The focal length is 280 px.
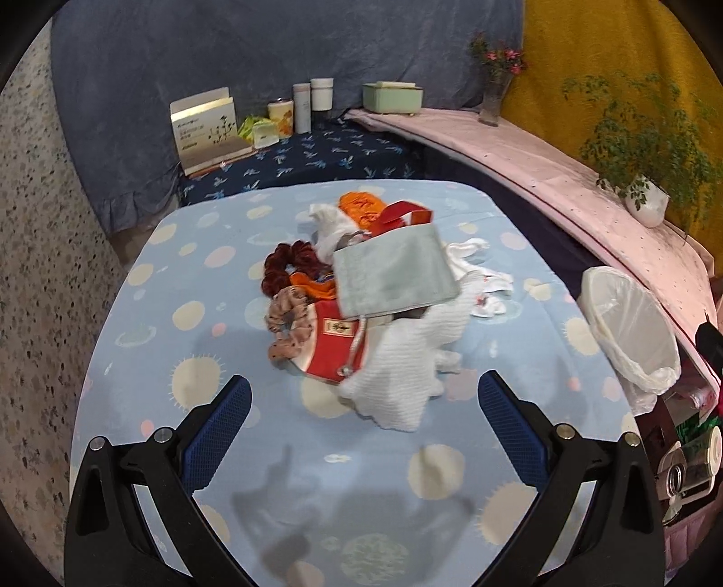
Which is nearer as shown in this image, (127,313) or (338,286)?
(338,286)

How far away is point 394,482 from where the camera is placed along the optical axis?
182 mm

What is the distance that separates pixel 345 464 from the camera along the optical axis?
191 mm

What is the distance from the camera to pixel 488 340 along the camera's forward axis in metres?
0.275

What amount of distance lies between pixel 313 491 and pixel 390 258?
0.654ft

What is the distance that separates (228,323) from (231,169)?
54.8 centimetres

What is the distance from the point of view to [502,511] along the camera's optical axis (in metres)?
0.155

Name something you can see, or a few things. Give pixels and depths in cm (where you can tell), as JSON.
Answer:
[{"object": "gold-and-white box", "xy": [206, 131], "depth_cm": 66.1}, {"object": "bin", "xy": [631, 325]}, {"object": "grey pouch", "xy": [394, 271], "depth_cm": 22.1}]

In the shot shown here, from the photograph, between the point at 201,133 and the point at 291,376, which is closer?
the point at 291,376

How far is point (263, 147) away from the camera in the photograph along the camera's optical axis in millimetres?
744

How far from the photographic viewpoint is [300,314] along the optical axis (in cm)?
22.5

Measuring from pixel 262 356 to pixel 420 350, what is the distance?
154mm

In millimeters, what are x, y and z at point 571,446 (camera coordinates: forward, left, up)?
(53, -60, -44)

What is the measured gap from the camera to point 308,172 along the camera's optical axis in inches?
24.71

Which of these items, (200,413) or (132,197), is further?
(132,197)

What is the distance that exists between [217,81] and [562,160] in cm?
122.3

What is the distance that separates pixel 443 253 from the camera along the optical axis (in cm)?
22.1

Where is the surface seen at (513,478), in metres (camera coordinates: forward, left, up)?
(0.174, -0.131, -0.162)
